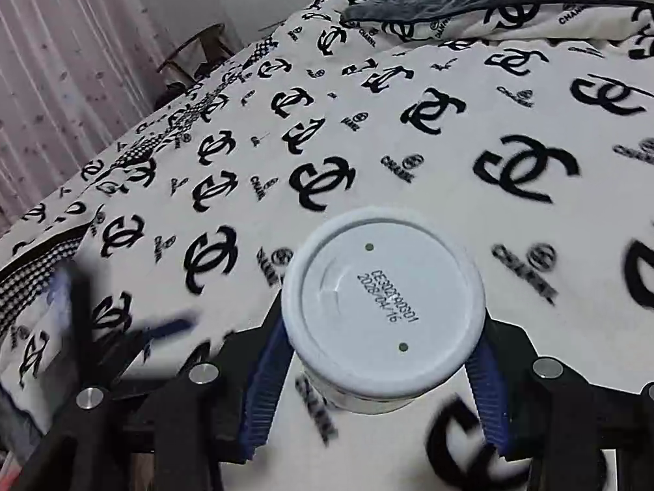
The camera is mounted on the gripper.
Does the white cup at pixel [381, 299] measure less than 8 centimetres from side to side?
yes

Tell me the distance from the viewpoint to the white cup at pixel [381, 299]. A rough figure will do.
9 centimetres

